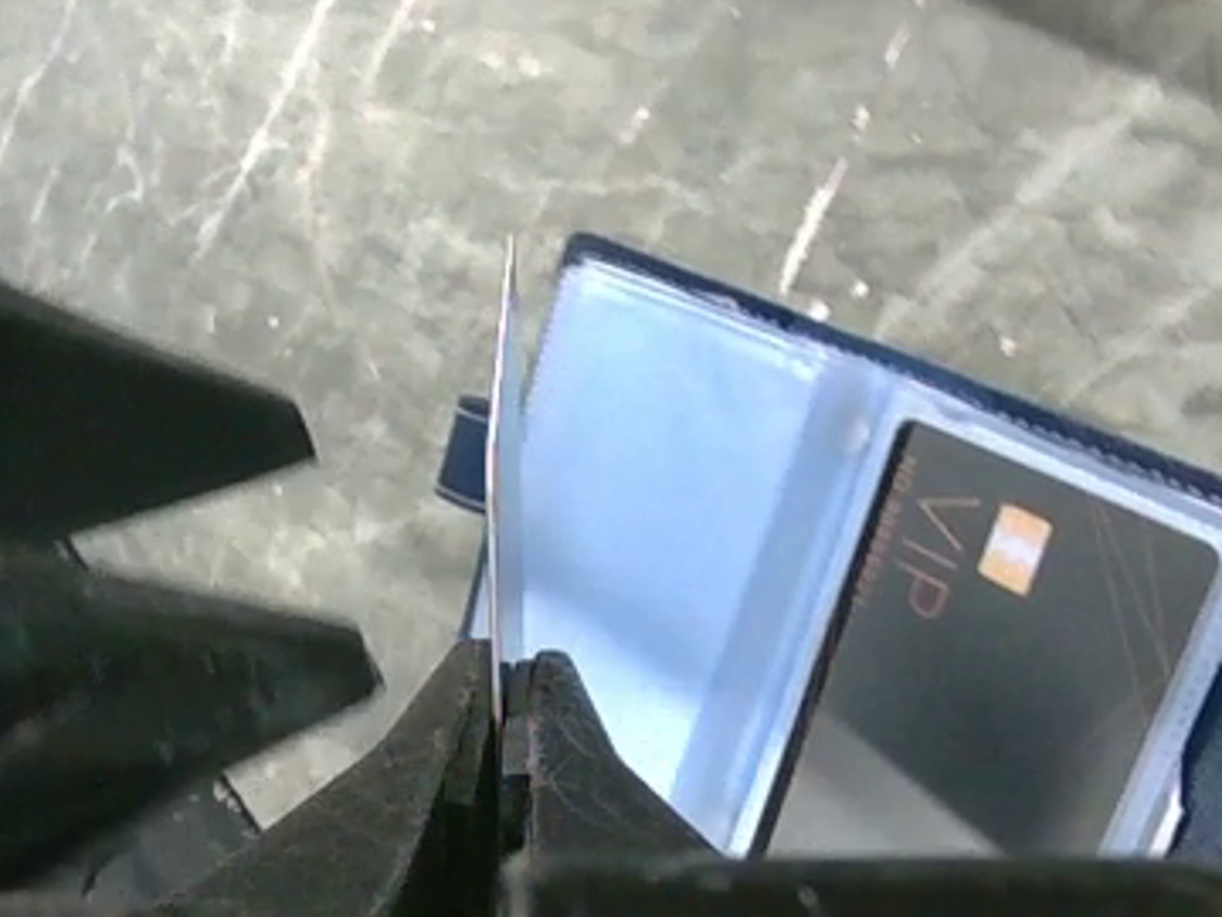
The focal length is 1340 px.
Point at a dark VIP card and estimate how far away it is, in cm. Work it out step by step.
Pixel: (1020, 616)
Edges: (937, 803), (1069, 483)
Apparent size = √((1069 − 937)² + (803 − 483)²) = 346 px
Actual size ≈ 5.0 cm
Depth = focal length × actual size ÷ apparent size = 1340 × 5.0 ÷ 346 = 19.4 cm
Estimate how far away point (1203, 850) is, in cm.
16.9
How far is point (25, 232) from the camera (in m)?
0.478
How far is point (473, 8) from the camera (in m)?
0.294
